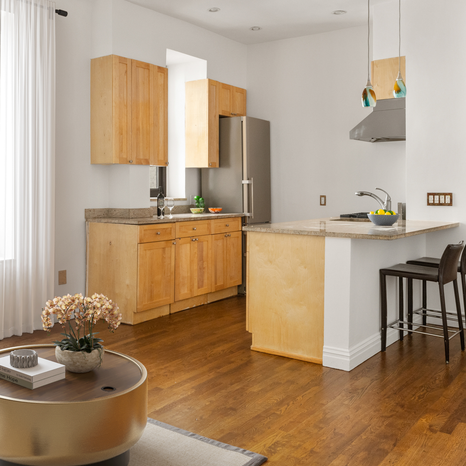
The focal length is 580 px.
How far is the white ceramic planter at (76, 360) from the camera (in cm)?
260.0
